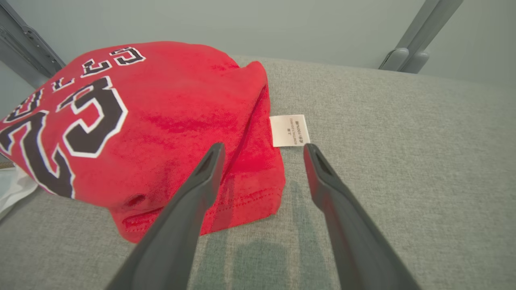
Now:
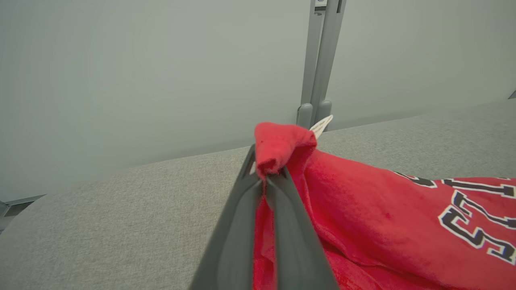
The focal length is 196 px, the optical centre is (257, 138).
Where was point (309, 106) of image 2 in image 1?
[405, 52]
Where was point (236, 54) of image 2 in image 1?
out of view
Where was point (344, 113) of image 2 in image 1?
[438, 73]
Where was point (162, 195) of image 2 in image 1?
[280, 85]
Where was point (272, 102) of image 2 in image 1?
[369, 35]
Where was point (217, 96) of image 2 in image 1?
[312, 10]
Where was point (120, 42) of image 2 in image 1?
out of view
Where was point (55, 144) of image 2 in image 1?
[130, 27]
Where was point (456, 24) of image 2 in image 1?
out of view
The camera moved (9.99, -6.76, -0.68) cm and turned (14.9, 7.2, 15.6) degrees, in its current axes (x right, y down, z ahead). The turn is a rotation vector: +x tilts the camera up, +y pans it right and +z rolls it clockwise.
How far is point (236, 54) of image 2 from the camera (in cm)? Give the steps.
Same point in image 1: out of view, so can't triangulate
Depth by eye ≈ 43.0 cm
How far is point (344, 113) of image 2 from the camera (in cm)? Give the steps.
Same point in image 1: (438, 73)
Lens distortion: too large to triangulate
Depth by eye ≈ 60.3 cm
